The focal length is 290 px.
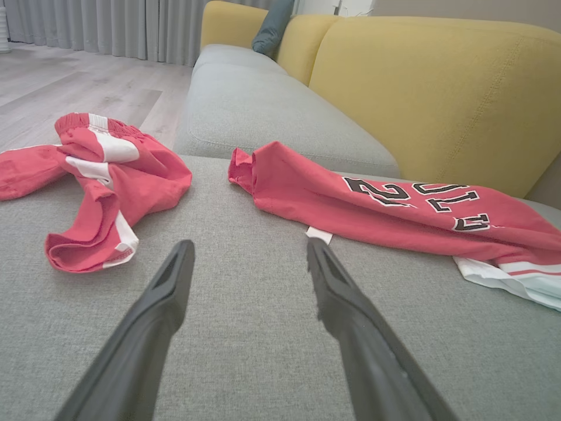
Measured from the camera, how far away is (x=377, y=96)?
97.2 centimetres

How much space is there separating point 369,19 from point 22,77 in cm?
223.7

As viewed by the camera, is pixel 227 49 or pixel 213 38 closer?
pixel 227 49

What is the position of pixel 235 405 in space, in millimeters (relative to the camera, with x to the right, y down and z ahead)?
(-26, 117, 162)

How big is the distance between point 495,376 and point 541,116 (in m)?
0.669

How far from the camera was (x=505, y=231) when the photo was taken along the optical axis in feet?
1.045

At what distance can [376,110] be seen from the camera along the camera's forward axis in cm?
95.8

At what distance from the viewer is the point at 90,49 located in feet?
9.926

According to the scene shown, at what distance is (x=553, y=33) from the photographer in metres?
0.612

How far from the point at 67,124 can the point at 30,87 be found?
209.4 cm

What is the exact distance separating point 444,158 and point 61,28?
13.020 feet

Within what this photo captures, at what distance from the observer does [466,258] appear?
316 mm

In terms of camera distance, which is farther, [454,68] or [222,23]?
[222,23]

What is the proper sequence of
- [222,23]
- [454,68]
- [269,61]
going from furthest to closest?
[222,23]
[269,61]
[454,68]

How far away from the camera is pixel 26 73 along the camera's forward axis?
1.871 m

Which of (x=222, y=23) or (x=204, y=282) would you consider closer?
(x=204, y=282)

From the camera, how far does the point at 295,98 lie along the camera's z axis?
3.303 ft

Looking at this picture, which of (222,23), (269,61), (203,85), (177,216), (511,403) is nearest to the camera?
(511,403)

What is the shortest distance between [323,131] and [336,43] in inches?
31.89

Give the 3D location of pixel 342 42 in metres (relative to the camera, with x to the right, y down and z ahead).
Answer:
(0.260, -0.718, 1.270)

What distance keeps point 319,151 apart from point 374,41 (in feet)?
2.051

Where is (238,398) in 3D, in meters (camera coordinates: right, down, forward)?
(-0.025, 0.114, 0.165)

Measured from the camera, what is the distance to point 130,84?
2.163 metres
